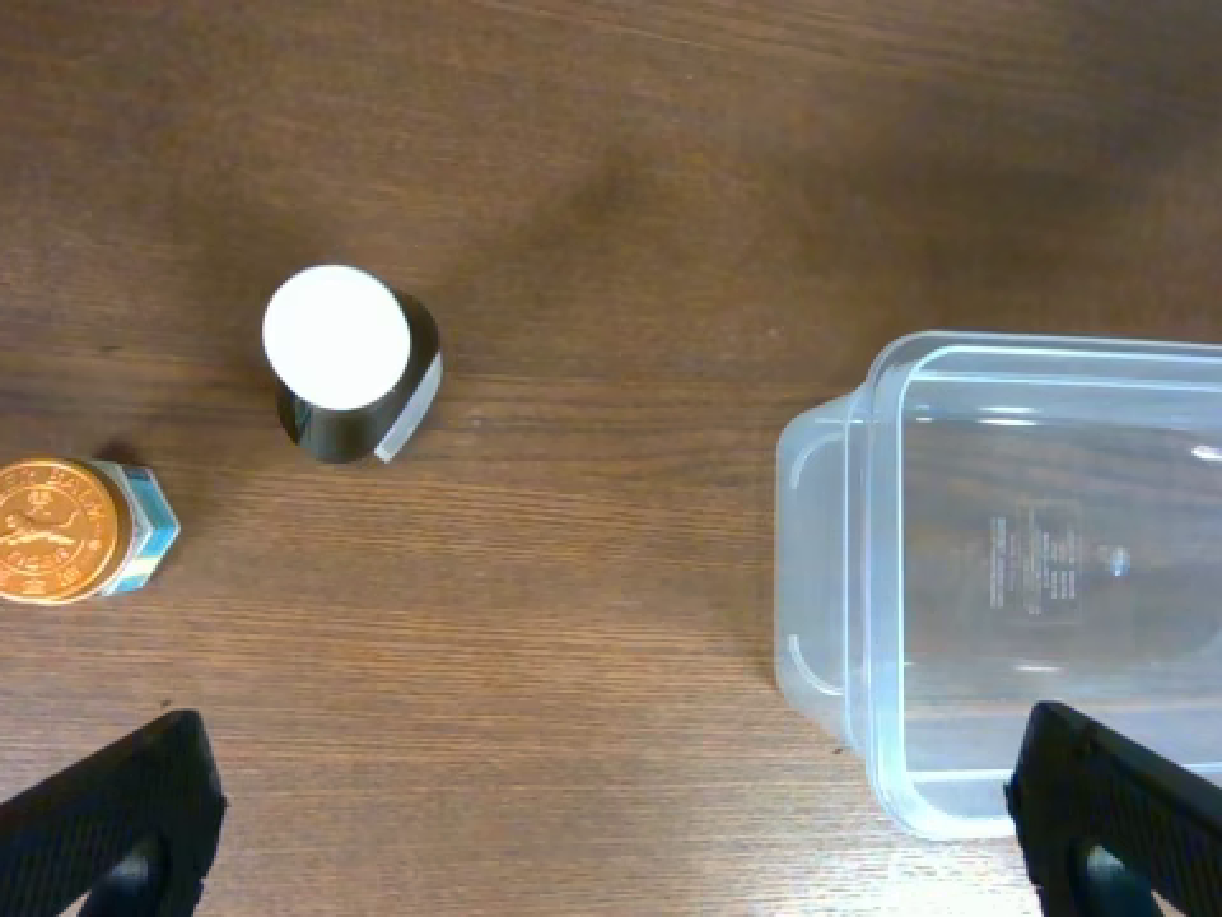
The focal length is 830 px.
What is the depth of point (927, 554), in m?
0.321
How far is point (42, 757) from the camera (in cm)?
25.8
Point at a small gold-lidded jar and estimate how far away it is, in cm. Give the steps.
Position in the image: (52, 533)
Edge pixels: (70, 459), (70, 602)
Span in the image = 602 - 459 = 143 px
Actual span ~ 3.8 cm
Distance from the camera = focal length * actual span / span in the image = 830 * 3.8 / 143 = 22.1 cm
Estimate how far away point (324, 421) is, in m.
0.198
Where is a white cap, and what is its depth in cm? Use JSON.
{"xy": [344, 362], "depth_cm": 17.9}
